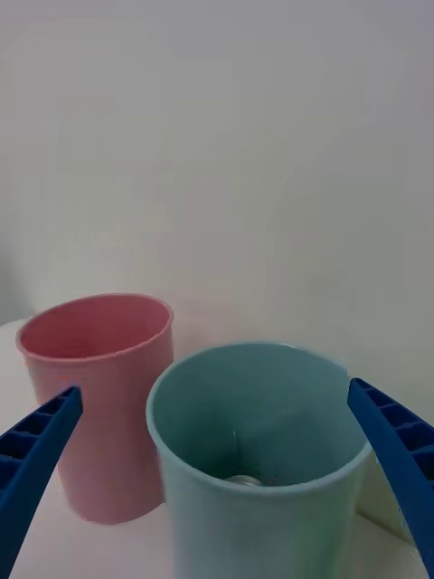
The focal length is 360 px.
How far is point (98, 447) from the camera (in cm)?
36.6
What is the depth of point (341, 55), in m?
0.293
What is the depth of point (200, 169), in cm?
41.9
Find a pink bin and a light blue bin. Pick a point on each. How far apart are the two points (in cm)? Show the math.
Pink bin: at (98, 403), depth ≈ 34.4 cm
Light blue bin: at (258, 452), depth ≈ 37.8 cm
Gap across the image ≈ 17.2 cm
Depth gap = 37.8 − 34.4 = 3.4 cm
Straight-line distance = √(gap across the image² + depth gap²) = √(17.2² + 3.4²) = 17.5 cm
